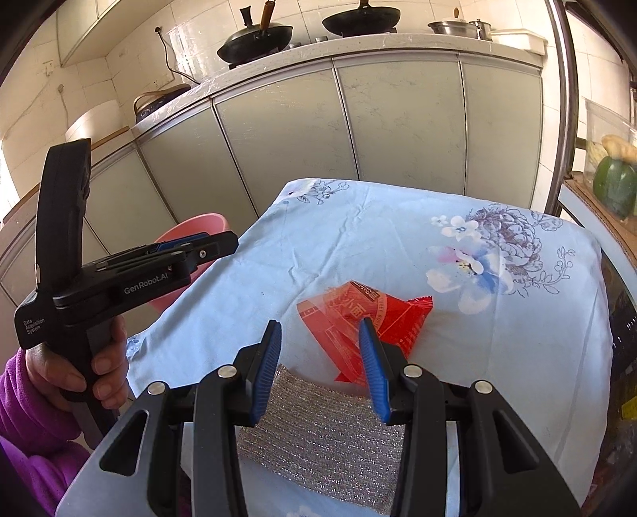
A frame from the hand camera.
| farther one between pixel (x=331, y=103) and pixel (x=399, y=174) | pixel (x=399, y=174) |
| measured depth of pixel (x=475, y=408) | 2.1 inches |
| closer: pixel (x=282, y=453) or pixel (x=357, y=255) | pixel (x=282, y=453) |
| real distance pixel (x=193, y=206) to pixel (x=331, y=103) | 25.8 inches |
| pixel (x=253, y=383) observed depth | 2.9 inches |
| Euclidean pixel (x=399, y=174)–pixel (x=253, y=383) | 32.5 inches |
